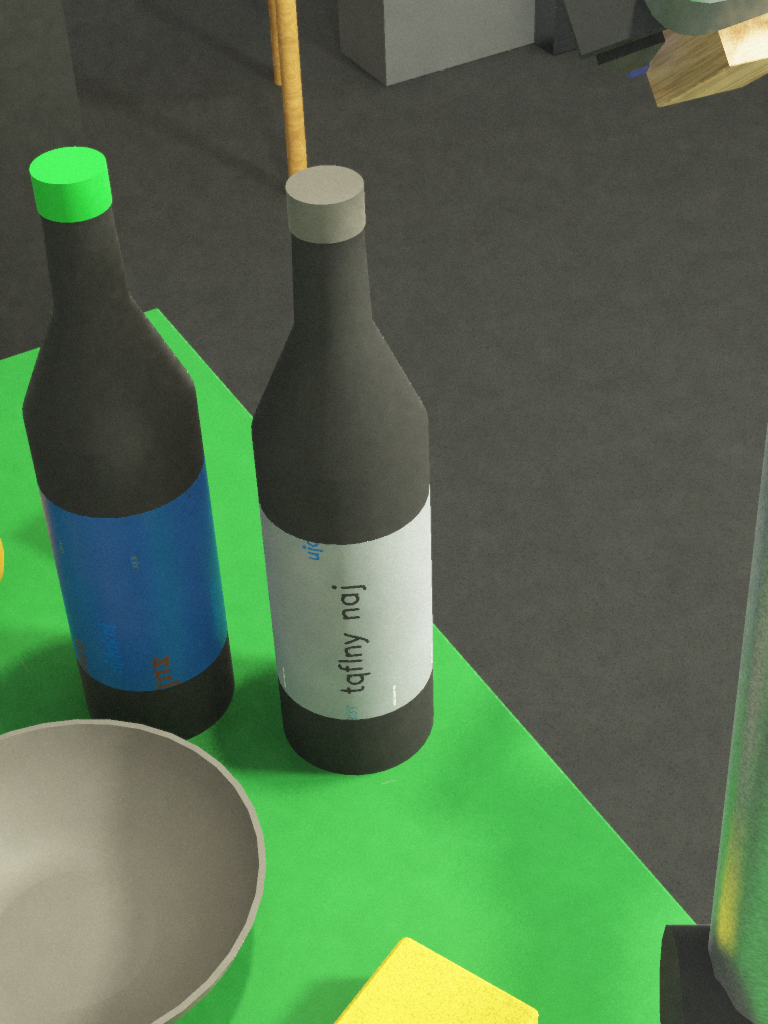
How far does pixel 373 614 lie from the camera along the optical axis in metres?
0.724

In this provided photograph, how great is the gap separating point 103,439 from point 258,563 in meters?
0.235

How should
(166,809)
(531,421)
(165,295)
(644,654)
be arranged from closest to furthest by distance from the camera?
(166,809) → (644,654) → (531,421) → (165,295)

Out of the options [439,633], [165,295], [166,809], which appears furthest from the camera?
[165,295]

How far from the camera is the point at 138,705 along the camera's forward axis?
79.1 centimetres

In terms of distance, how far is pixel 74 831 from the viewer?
76.0 cm

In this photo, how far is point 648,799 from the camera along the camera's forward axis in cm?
154.5

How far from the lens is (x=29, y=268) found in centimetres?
119.3

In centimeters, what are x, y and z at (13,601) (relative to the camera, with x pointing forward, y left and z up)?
(89.3, 20.3, -4.9)

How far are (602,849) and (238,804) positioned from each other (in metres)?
0.170

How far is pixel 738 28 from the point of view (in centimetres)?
59.7

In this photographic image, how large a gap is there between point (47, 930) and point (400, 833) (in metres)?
0.166

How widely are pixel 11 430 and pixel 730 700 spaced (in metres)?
0.884

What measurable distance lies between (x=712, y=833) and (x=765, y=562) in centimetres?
114.6

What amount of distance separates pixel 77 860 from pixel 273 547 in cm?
17.6

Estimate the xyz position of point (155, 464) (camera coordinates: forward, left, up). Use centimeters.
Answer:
(70.2, 9.8, 2.0)

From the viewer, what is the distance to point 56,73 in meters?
1.118

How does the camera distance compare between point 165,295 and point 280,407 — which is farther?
point 165,295

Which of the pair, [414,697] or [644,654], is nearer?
[414,697]

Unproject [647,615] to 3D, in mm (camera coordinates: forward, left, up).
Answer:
(1731, -279, -110)

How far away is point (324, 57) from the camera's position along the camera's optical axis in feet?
9.102

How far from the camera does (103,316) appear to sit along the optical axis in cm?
67.2

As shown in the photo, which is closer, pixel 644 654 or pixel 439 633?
pixel 439 633
